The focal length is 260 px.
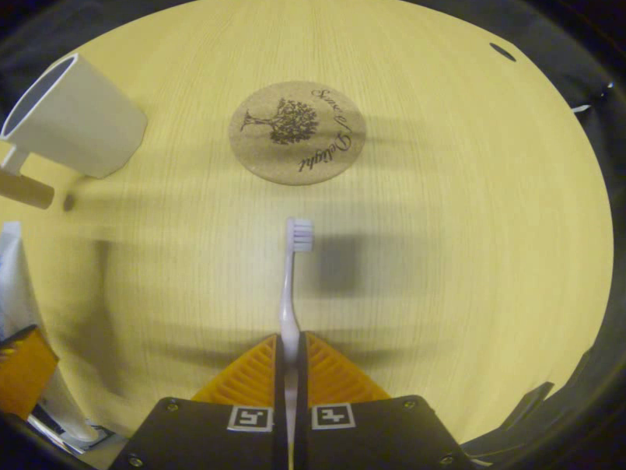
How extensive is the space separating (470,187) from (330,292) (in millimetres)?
136

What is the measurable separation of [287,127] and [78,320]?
0.867ft

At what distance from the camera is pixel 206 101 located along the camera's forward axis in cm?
18.5

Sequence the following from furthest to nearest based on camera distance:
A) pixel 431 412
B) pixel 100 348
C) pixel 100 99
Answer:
pixel 100 348
pixel 100 99
pixel 431 412

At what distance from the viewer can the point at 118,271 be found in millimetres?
153

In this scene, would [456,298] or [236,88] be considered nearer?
[456,298]

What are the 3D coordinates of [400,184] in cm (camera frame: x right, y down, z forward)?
(6.1, -4.0, 16.7)

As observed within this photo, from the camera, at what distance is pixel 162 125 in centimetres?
17.8

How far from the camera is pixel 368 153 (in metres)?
0.17

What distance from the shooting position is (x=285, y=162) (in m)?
0.17

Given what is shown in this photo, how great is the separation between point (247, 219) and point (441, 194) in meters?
0.14

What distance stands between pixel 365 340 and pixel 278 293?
0.215 feet

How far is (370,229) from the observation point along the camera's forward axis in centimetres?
16.1

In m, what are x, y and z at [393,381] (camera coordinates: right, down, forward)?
(0.059, 0.112, 0.144)

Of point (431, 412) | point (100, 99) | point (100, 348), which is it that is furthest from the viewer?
point (100, 348)

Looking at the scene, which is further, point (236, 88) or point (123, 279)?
point (236, 88)

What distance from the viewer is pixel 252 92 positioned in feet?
0.61

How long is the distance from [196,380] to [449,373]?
186 millimetres

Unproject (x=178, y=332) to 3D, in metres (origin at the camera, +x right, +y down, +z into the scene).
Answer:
(-0.092, 0.075, 0.147)

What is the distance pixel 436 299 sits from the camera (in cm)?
15.1

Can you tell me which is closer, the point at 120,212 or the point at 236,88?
the point at 120,212

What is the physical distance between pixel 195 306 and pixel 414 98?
0.835 ft

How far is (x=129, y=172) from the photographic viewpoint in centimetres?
16.8
